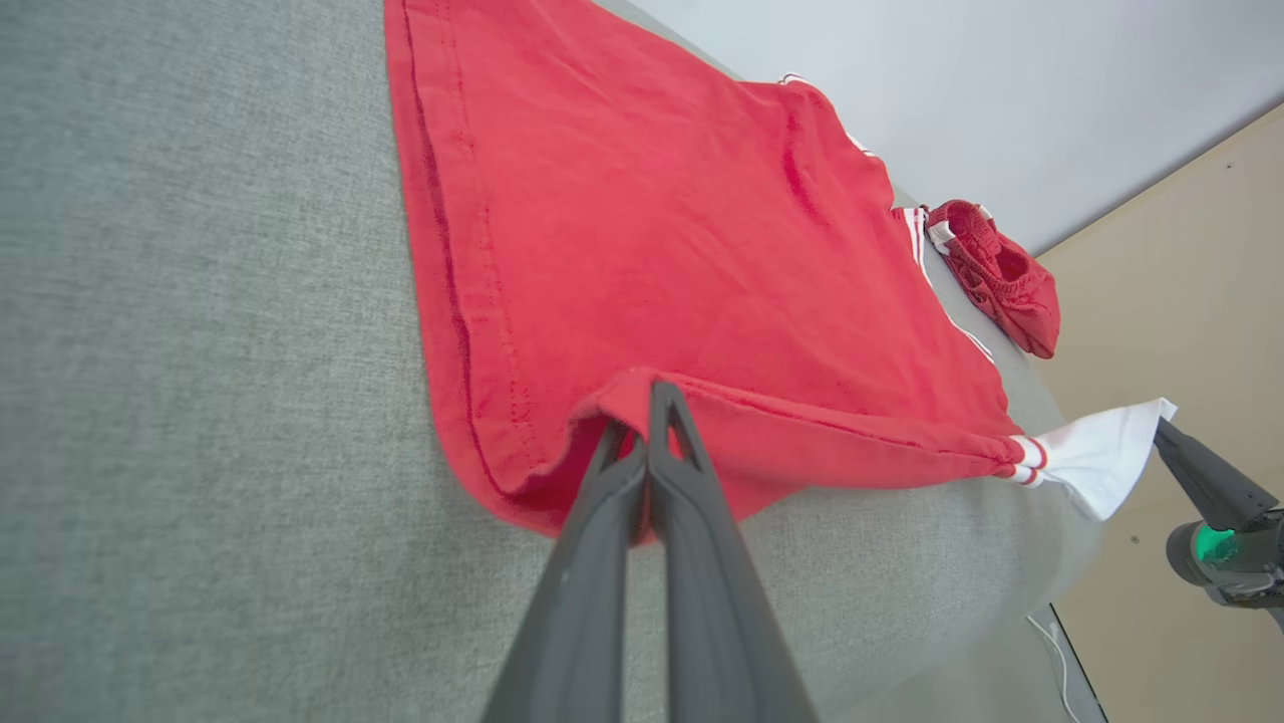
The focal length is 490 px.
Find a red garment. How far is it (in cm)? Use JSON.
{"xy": [1009, 284], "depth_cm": 44.4}
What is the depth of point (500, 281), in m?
0.157
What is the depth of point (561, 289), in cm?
17.2
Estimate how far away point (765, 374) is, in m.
0.215
